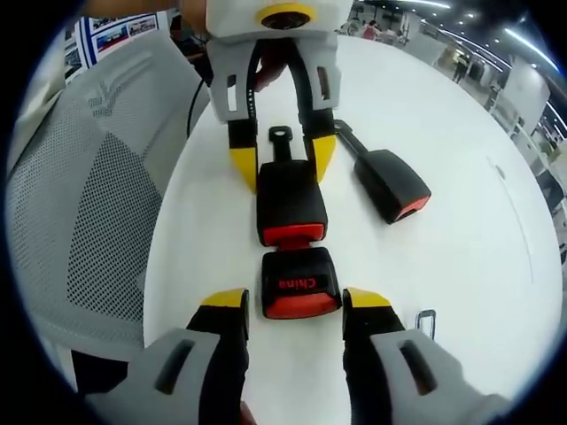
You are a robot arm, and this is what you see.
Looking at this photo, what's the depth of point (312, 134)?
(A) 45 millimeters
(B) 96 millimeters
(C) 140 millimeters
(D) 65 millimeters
C
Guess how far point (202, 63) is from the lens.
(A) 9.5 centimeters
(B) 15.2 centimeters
A
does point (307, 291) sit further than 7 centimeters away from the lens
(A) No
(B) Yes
B
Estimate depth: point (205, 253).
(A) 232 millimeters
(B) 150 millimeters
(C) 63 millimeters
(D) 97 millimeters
B
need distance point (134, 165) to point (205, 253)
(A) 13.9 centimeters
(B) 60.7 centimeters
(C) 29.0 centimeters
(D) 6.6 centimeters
C
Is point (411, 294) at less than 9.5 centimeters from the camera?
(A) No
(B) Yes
A
